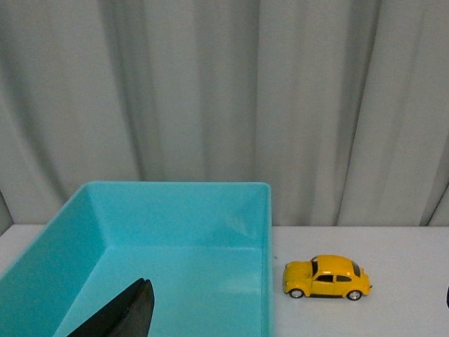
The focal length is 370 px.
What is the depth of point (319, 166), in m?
0.514
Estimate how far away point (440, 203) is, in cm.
56.2
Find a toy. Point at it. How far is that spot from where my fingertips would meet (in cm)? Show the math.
Where the fingertips would meet: at (294, 281), depth ≈ 10.2 cm
Toy: at (329, 276), depth ≈ 42.8 cm
Forward = object depth - fingertip depth = 42.8 - 10.2 = 32.6 cm
Right of the fingertips ≈ 6.9 cm
Down from the fingertips ≈ 6.3 cm
Total distance = sqrt(forward^2 + right^2 + down^2) = sqrt(32.6^2 + 6.9^2 + 6.3^2) = 33.9 cm
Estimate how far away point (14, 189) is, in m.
0.529
